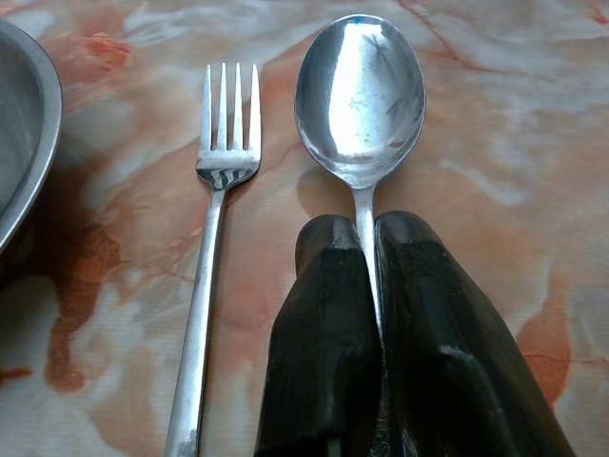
1. What's the depth to the fork @ (224, 190)?
That's 13.0 cm.
2. What's the depth to the spoon @ (360, 94)?
That's 12.5 cm.
3. What's the depth to point (257, 124)?
That's 14.9 cm.
4. What's the depth to point (165, 246)?
That's 12.1 cm.
5. What's the depth to point (165, 89)?
That's 16.8 cm.
6. What's the depth to point (491, 201)?
That's 13.0 cm.
7. What distance is point (245, 350) from the camera at?
Maybe 10.2 cm.
8. Does point (111, 167) or point (490, 49) sit farther from the camera?
Point (490, 49) is further.
